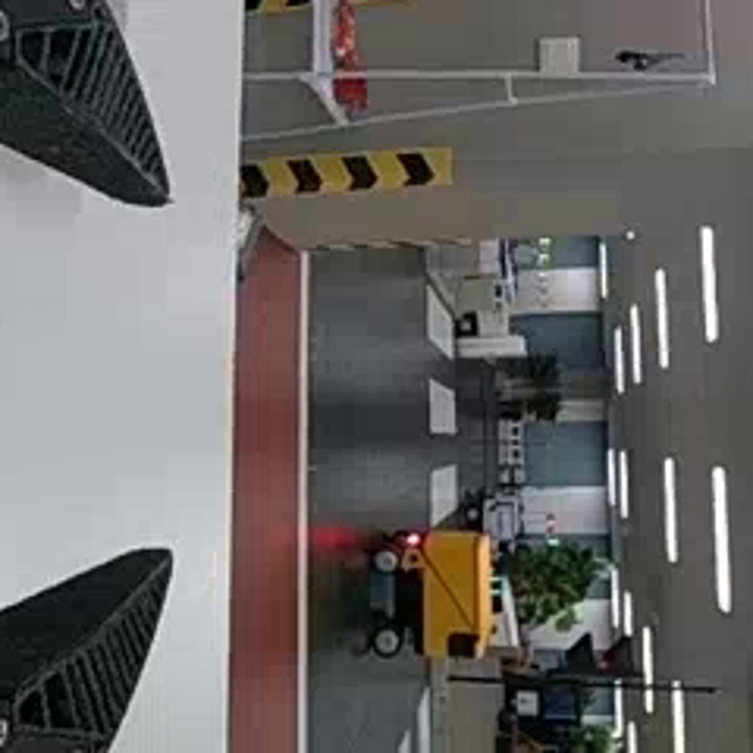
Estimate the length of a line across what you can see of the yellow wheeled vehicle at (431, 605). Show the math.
Actual size ≈ 72.9 cm
Opposite edges: (431, 531), (431, 654)
Apparent size = 654 - 531 = 123 px
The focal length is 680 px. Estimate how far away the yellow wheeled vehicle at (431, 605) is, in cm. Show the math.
Distance from the camera = focal length * actual size / apparent size = 680 * 72.9 / 123 = 403.0 cm
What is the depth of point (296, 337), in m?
3.328
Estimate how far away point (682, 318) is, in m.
7.566
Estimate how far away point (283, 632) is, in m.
3.116
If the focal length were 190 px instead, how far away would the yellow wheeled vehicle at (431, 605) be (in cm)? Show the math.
Distance from the camera = focal length * actual size / apparent size = 190 * 72.9 / 123 = 112.6 cm
